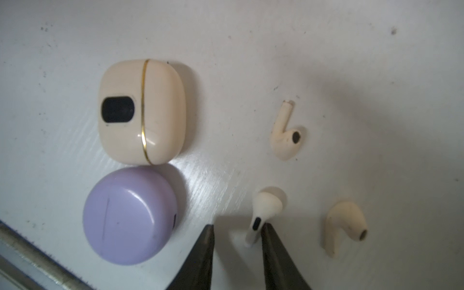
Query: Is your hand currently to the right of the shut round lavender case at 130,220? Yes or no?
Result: yes
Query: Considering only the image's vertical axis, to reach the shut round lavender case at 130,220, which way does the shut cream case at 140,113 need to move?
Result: down
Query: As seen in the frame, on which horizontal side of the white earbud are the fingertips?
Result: left
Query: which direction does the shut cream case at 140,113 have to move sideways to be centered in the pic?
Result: right
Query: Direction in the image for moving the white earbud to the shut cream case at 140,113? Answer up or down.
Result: up
